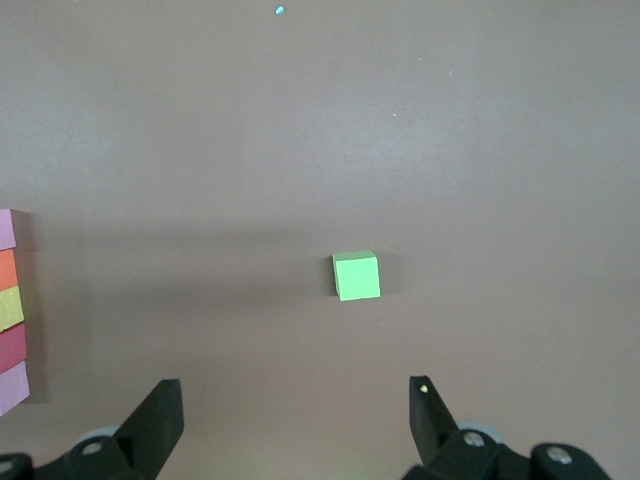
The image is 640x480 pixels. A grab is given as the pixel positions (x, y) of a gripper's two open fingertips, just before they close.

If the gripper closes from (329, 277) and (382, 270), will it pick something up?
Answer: Yes

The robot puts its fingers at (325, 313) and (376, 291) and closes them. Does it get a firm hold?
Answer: No

